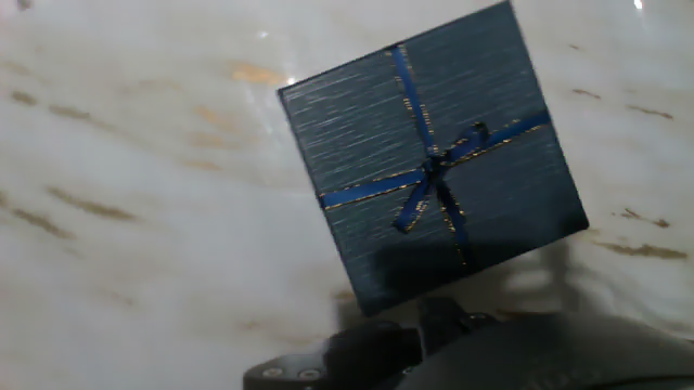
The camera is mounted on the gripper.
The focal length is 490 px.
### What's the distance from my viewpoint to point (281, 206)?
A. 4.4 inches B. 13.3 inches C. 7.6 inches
B

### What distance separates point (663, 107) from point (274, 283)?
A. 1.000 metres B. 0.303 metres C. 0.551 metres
B

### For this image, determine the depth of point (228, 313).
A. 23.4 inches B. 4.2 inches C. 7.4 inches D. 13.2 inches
D

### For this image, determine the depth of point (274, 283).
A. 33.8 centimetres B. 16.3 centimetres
A

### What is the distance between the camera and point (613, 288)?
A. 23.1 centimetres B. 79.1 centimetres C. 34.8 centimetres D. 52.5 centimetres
C

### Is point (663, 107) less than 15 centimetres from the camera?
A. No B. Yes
A

